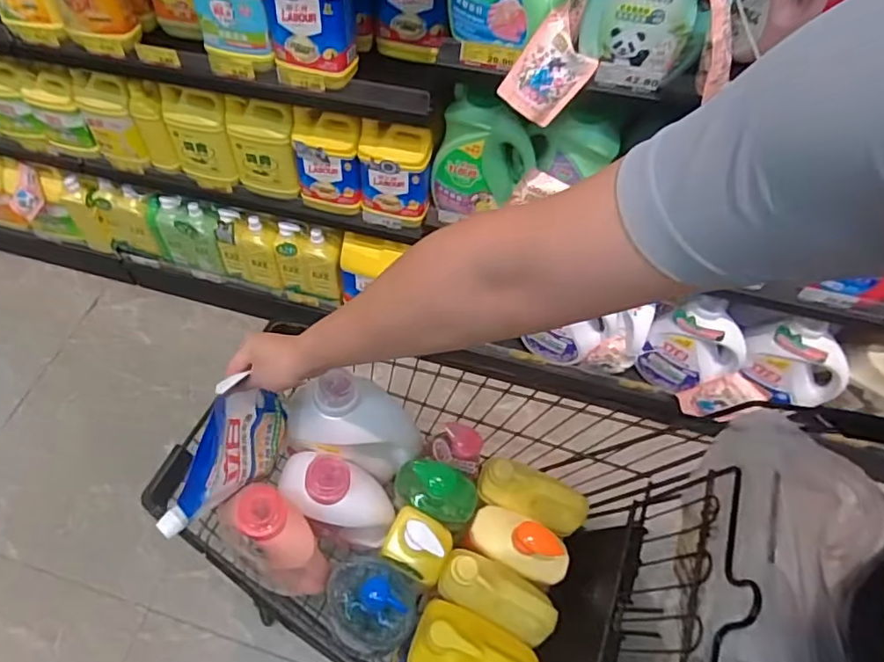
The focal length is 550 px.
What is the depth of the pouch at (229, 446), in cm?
71.0
